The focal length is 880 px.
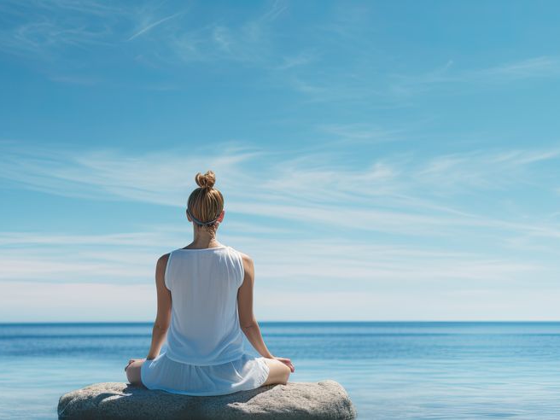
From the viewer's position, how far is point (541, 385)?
15814 millimetres

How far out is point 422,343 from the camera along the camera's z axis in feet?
158

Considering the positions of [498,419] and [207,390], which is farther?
[498,419]

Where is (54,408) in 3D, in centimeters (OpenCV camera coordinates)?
(-300, 264, 1147)

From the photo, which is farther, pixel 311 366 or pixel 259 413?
pixel 311 366

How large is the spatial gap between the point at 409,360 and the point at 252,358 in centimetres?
1987

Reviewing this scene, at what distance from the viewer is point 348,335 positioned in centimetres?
7949

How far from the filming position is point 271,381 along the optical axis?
305 inches

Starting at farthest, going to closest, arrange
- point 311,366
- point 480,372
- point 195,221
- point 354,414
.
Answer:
point 311,366, point 480,372, point 354,414, point 195,221

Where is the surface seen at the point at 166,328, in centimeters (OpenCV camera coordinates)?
(-95, 100, 734)

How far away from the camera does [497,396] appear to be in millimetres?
13500

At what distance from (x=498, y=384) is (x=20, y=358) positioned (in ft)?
60.0

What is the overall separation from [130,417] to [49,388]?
27.0ft

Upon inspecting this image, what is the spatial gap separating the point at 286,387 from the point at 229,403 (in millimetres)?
710

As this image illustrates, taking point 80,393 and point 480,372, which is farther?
point 480,372

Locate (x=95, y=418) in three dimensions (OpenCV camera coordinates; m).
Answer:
(-1.65, 1.87, 7.74)

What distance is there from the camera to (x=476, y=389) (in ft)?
48.8

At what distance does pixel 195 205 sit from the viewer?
23.0 feet

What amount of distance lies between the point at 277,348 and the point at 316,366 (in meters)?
20.5

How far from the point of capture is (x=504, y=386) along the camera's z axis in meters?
15.6

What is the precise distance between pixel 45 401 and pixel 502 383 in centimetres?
824

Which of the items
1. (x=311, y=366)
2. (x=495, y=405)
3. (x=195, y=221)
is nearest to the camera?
(x=195, y=221)

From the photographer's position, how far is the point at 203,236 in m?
7.07
